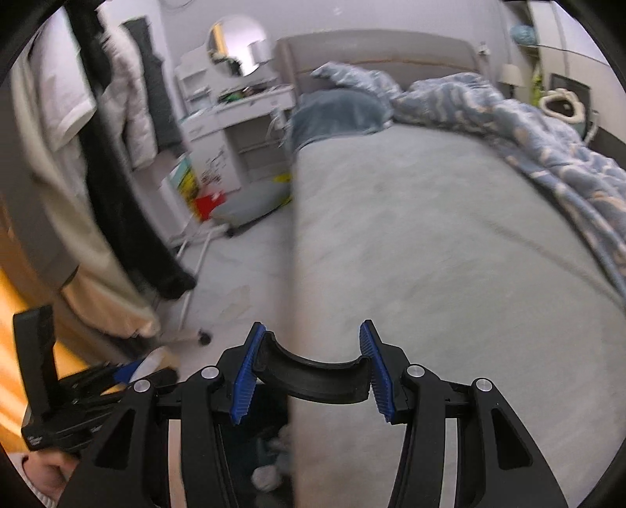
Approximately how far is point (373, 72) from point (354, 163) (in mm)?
973

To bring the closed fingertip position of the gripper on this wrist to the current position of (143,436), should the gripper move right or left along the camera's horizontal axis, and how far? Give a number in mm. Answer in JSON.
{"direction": "left", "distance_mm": 48}

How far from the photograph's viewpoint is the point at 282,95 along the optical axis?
1.18m

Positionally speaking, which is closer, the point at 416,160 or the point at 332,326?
the point at 332,326

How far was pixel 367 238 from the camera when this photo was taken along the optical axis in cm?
31.8

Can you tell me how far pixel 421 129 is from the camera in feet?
2.44

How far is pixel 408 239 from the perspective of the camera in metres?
0.30

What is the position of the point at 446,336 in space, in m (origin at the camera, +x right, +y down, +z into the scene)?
(0.122, 0.067, 0.187)

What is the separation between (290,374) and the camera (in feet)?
0.34

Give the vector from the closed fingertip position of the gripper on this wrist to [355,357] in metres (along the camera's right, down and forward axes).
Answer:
(0.037, 0.048, 0.073)

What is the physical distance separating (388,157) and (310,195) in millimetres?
235

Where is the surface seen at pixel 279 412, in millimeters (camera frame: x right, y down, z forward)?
(-73, 334, 460)

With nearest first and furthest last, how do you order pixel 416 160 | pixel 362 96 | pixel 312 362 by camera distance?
pixel 312 362, pixel 416 160, pixel 362 96

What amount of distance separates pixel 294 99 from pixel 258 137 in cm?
43.0

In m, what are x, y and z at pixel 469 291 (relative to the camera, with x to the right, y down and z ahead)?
(0.167, 0.030, 0.215)

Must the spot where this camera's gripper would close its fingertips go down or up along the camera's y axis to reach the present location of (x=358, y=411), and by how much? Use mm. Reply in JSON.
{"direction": "down", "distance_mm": 82}

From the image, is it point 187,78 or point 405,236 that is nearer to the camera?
point 405,236

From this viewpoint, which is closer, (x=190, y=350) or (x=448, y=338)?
(x=448, y=338)

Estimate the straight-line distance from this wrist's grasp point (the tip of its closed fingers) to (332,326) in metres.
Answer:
0.11

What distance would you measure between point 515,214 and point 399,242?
235mm

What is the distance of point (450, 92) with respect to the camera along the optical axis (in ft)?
1.93

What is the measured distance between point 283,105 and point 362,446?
1547mm

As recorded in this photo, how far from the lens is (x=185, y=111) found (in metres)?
1.30

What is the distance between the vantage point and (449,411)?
0.199ft

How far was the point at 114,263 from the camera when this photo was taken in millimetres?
398

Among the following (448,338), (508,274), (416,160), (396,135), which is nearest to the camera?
(448,338)

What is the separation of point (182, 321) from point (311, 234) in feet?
2.43
